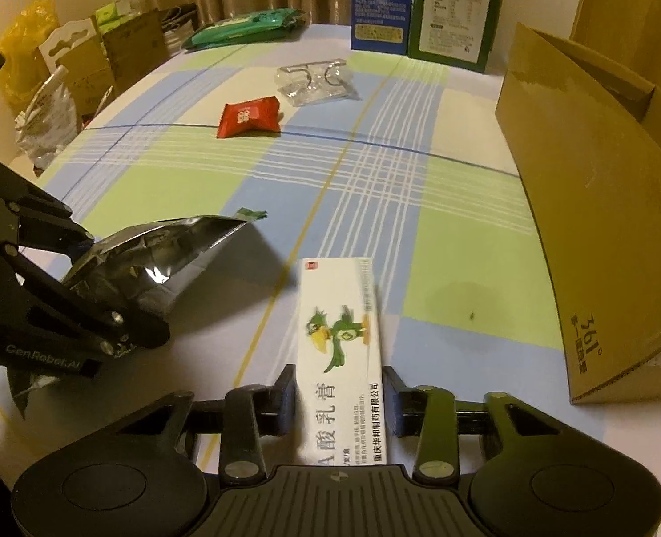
Q: Let me check the distance from the open brown cardboard box @ (606, 218) to the green carton @ (454, 26).
A: 38.7 centimeters.
Q: Order the open brown cardboard box @ (606, 218) and the point at (498, 257) by distance to the camera: which is closest?
A: The open brown cardboard box @ (606, 218).
Q: Say whether the white ointment box @ (339, 333) sits closer to the lens than the green carton @ (454, 26) does.
A: Yes.
Q: From the camera, how far is the green packet @ (241, 29)?
A: 45.6 centimeters.
